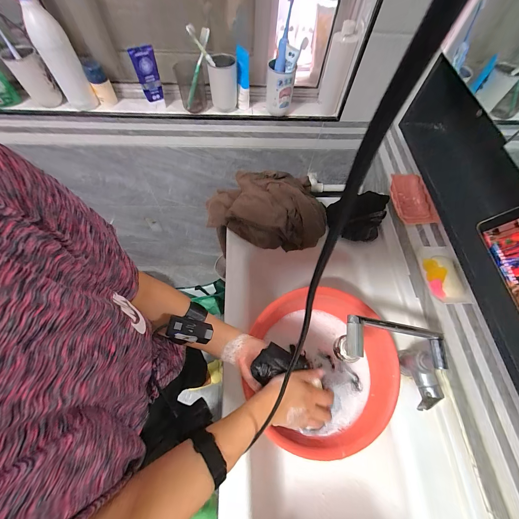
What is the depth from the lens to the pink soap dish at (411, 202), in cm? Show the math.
Edges: (400, 174), (422, 224)
Actual size across the view ≈ 14.0 cm
Apparent size = √((422 - 400)² + (224 - 174)²) = 55 px
Focal length ≈ 240 px
Depth = focal length · actual size / apparent size = 240 · 14.0 / 55 = 61.1 cm
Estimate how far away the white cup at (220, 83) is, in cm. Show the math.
Edges: (221, 53), (223, 112)
Actual size across the view ≈ 17.7 cm
Apparent size = √((223 - 221)² + (112 - 53)²) = 59 px
Depth = focal length · actual size / apparent size = 240 · 17.7 / 59 = 72.0 cm
